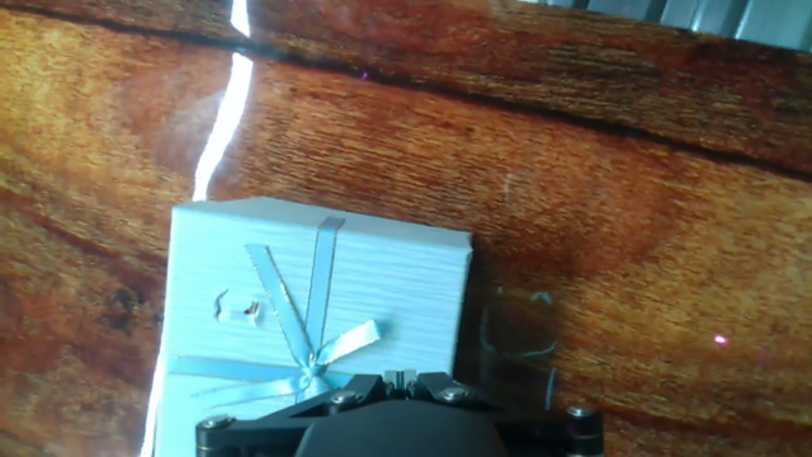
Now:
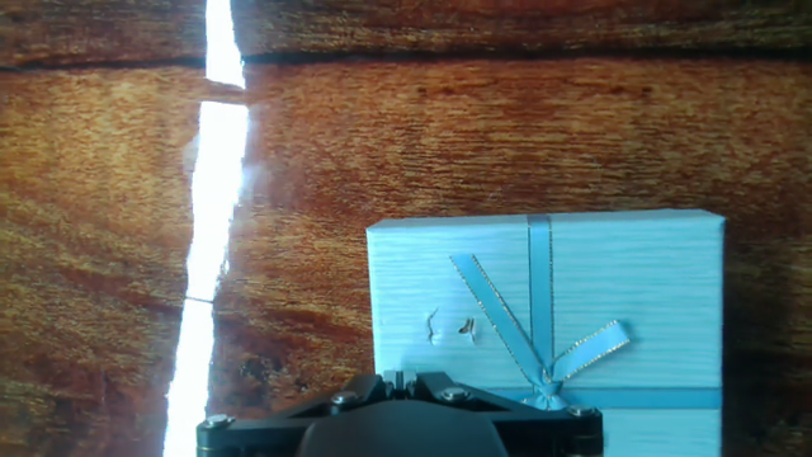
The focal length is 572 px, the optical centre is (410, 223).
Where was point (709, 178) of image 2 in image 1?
[508, 214]
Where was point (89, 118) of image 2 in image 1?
[21, 56]
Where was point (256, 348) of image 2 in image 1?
[127, 281]
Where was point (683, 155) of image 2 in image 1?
[490, 190]
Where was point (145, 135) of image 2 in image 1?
[64, 80]
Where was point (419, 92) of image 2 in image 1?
[291, 90]
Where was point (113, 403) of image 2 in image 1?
[8, 303]
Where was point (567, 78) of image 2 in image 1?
[410, 106]
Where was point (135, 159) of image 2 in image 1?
[53, 99]
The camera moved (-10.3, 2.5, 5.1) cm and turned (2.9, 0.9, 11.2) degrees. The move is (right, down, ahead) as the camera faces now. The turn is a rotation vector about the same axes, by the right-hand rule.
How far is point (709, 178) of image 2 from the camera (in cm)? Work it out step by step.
In image 1: (508, 214)
Lens distortion: small
Without the rotation = (508, 214) rotated by (-2.9, -0.9, -11.2) degrees = (498, 225)
Parallax in x = 498 - 709 = -211 px
Pixels from centre = 498 - 410 = 88 px
Depth = (focal length × move right - pixels from centre × move ahead) / parallax = (572 × (-10.3) - 88 × 5.1) / (-211) = (-5891.6 - 448.8) / (-211) = -6340.4 / (-211) = 30.0 cm
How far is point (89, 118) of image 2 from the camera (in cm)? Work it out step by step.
In image 1: (21, 56)
Lens distortion: small
Without the rotation = (21, 56) rotated by (-2.9, -0.9, -11.2) degrees = (-11, 164)
Parallax in x = -11 - 89 = -100 px
Pixels from centre = -11 - 410 = -421 px
Depth = (focal length × move right - pixels from centre × move ahead) / parallax = (572 × (-10.3) - (-421) × 5.1) / (-100) = (-5891.6 - (-2147.1)) / (-100) = -3744.5 / (-100) = 37.4 cm
